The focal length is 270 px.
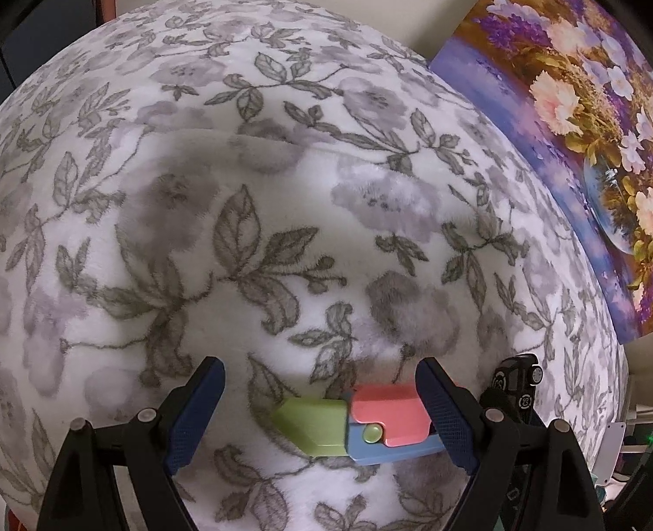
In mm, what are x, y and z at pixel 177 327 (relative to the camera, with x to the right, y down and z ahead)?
(-73, 29, 114)

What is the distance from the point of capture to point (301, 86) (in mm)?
188

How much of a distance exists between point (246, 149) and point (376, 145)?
0.095 m

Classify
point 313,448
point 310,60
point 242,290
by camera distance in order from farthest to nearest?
1. point 310,60
2. point 242,290
3. point 313,448

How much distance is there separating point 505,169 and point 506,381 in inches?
8.66

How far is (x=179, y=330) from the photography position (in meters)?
0.113

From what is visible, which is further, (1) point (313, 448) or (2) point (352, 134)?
(2) point (352, 134)

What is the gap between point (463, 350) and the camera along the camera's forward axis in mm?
151

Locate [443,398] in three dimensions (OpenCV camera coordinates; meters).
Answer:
(0.044, 0.048, 0.084)

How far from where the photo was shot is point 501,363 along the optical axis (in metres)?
0.153

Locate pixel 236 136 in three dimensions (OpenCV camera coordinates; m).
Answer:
(-0.054, -0.080, 0.144)

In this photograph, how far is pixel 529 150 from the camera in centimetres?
25.4

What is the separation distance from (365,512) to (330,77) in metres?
0.328

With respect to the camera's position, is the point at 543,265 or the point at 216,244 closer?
the point at 216,244

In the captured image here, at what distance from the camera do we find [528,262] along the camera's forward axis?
190mm

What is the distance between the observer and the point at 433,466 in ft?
0.402

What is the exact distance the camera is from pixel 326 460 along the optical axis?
0.111 m

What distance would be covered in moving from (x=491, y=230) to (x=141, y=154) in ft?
0.841

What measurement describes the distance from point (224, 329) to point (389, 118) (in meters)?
0.203

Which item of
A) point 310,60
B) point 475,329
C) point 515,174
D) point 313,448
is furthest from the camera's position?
point 515,174

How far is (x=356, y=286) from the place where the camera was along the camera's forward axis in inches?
5.70

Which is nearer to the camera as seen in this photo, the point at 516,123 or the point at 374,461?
the point at 374,461

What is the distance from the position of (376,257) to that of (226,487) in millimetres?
152
